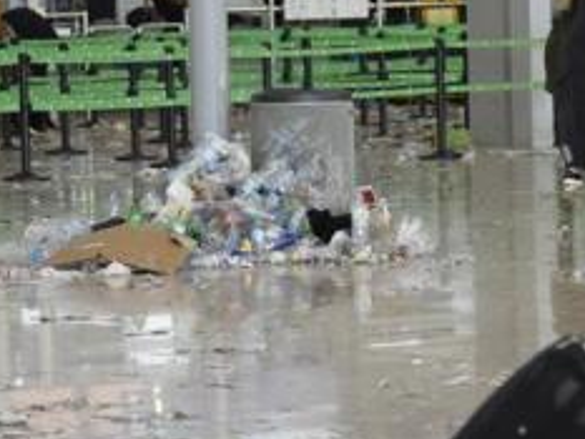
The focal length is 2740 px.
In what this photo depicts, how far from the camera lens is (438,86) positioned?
22933 mm

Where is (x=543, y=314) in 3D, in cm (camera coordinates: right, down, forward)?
(112, 42, 1216)

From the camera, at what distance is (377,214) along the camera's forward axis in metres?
15.8

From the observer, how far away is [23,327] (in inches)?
484

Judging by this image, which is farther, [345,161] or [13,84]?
[13,84]

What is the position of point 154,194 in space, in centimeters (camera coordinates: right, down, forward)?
(-78, -14, 1547)

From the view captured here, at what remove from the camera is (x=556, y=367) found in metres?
5.87

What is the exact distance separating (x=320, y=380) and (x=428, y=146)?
1419cm

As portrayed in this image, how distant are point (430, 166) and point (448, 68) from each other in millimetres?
6490

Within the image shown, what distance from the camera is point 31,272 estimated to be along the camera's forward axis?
14.6 meters

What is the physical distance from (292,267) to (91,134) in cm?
1424

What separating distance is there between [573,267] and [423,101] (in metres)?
16.9

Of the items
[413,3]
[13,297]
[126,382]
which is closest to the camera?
[126,382]

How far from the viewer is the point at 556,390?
19.1 feet

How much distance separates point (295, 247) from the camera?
14.8 meters

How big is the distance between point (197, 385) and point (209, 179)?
495 cm

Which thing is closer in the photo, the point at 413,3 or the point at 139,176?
the point at 139,176

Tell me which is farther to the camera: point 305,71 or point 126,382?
point 305,71

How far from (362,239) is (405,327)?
10.4 feet

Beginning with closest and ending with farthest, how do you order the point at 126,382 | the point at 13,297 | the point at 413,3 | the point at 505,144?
the point at 126,382 → the point at 13,297 → the point at 505,144 → the point at 413,3

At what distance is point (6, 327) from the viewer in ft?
40.4

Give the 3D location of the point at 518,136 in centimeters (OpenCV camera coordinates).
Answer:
(194, -71, 2348)

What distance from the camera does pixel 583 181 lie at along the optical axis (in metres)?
19.3
